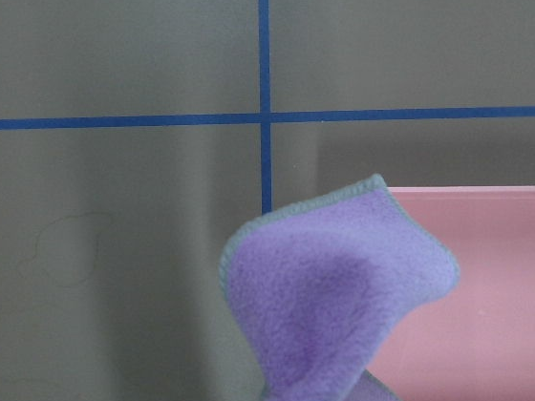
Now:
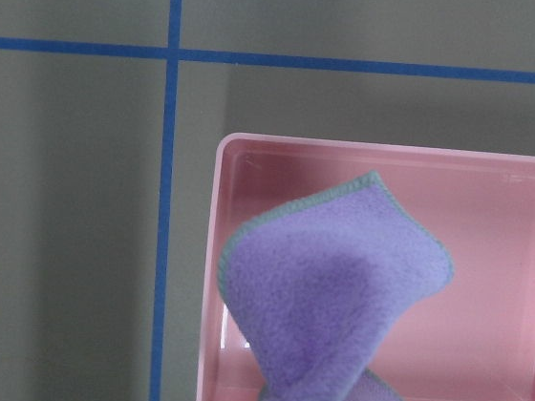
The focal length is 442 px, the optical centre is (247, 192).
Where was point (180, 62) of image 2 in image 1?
[272, 125]
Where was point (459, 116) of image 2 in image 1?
[532, 150]
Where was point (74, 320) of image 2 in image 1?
[191, 371]
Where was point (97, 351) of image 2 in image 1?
[215, 400]
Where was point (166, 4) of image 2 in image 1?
[256, 75]
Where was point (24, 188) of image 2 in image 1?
[139, 251]
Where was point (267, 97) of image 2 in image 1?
[353, 149]
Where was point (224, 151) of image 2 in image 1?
hidden
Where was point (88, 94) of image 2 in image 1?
[192, 161]
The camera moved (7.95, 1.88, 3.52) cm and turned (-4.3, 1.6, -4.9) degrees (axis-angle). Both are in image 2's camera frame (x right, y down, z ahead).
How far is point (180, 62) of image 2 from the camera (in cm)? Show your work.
Match in image 1: (272, 125)
Lens distortion: small
With the camera's turn undone = (272, 125) rotated by (4.3, -1.6, 4.9) degrees = (267, 93)
Parallax in x = 267 − 180 = 87 px
Pixels from centre = 267 − 247 = 20 px
Depth = (focal length × move right − pixels from centre × move ahead) ÷ parallax = (442 × 7.95 − 20 × 3.52) ÷ 87 = (3513.9 − 70.4) ÷ 87 = 3443.5 ÷ 87 = 39.6 cm
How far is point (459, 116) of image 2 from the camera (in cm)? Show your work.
Match in image 1: (532, 150)
Lens distortion: small
With the camera's turn undone = (532, 150) rotated by (4.3, -1.6, 4.9) degrees = (521, 141)
Parallax in x = 521 − 459 = 62 px
Pixels from centre = 521 − 247 = 274 px
Depth = (focal length × move right − pixels from centre × move ahead) ÷ parallax = (442 × 7.95 − 274 × 3.52) ÷ 62 = (3513.9 − 964.48) ÷ 62 = 2549.42 ÷ 62 = 41.1 cm
